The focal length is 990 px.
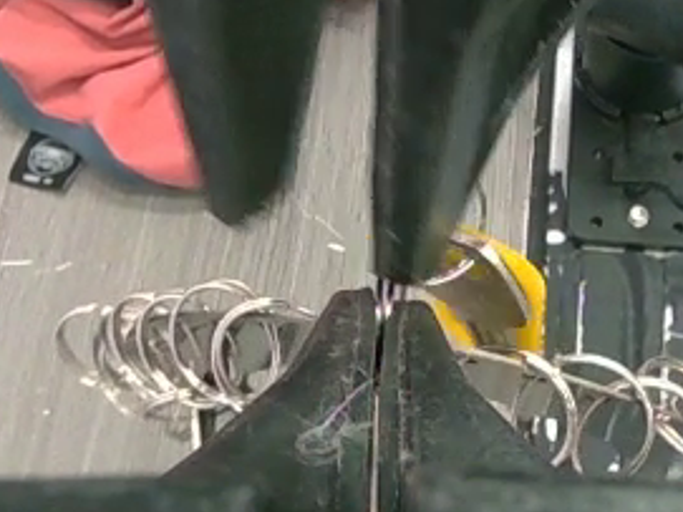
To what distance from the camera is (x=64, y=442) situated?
19.10 inches

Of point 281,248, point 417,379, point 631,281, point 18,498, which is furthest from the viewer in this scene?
point 281,248

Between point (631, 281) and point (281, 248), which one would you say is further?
point (281, 248)

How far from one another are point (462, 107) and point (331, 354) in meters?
0.033

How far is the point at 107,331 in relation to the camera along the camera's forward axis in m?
0.502

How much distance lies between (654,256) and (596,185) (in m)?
0.046

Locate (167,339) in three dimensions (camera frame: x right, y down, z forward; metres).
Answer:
(-0.084, 0.040, 0.488)

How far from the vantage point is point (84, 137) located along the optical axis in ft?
1.749

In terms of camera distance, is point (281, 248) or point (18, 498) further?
point (281, 248)

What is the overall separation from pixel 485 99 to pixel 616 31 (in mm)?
330

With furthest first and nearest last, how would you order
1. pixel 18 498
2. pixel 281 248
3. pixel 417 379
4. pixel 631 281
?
pixel 281 248, pixel 631 281, pixel 417 379, pixel 18 498

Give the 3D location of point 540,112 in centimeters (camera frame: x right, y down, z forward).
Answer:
(10.8, -7.8, 52.8)

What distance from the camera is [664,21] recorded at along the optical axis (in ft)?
1.310

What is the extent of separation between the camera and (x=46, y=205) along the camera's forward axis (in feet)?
1.773

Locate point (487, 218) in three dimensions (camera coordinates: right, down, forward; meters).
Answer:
(0.076, -0.020, 0.506)

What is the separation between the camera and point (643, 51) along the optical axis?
1.390 feet

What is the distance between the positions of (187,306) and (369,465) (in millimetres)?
418

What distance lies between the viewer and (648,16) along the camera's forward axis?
400 millimetres

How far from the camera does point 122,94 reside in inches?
21.40

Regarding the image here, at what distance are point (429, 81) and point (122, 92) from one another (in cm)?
46.6

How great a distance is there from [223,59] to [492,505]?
88 mm

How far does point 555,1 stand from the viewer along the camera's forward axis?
0.415ft
